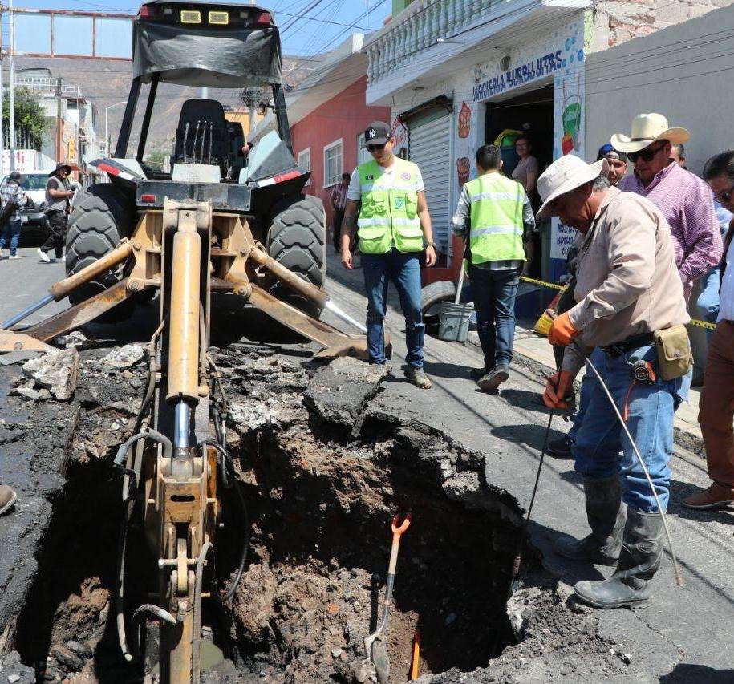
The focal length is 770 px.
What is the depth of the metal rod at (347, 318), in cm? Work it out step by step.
Opposite edges: (324, 302), (367, 332)
True size ≈ 41.4 cm
Apparent size = √((367 − 324)² + (332 − 302)²) = 52 px
Distance = focal length × true size / apparent size = 770 × 41.4 / 52 = 613.0 cm
